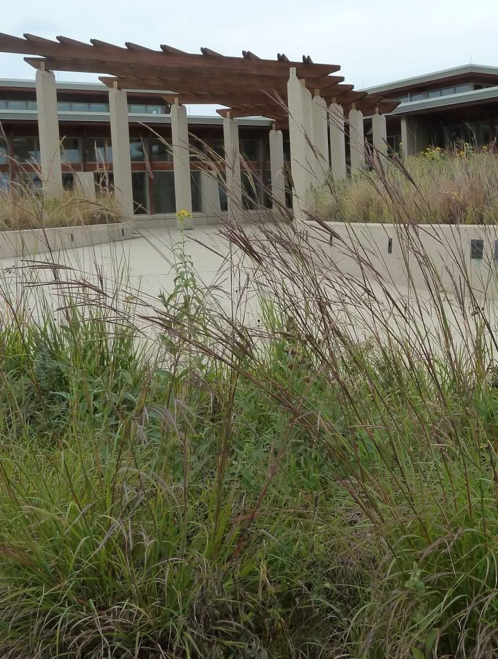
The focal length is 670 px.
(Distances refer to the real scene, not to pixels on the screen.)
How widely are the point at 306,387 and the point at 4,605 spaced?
1070 mm

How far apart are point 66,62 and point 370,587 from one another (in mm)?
14035

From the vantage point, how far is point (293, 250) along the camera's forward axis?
6.07 ft

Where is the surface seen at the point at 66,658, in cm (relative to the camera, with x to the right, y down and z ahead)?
(-45, 81, 164)

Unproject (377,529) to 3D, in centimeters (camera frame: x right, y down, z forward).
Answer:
(30, 47, 155)

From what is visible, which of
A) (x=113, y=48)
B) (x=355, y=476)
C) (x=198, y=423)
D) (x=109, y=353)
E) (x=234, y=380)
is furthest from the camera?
(x=113, y=48)

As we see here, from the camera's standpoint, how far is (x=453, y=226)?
7223mm

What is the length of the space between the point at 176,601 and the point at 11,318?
2.27 metres

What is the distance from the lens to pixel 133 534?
1.75m

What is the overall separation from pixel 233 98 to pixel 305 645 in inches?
636

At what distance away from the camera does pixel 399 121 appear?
2462 centimetres

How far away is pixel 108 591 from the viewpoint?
1680mm

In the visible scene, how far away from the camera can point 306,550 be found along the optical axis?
6.12 feet

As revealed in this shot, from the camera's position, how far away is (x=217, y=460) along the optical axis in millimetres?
1981

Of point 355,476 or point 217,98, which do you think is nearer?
point 355,476

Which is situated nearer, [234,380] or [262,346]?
[234,380]

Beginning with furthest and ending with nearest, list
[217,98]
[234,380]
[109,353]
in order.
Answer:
[217,98]
[109,353]
[234,380]

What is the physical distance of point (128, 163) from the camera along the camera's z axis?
16.4m

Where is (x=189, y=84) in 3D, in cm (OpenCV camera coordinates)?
(-138, -565, 1533)

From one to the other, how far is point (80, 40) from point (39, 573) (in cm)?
1312

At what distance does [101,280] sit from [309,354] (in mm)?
829

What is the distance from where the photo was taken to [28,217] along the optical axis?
34.0 ft

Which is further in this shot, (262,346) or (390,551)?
(262,346)
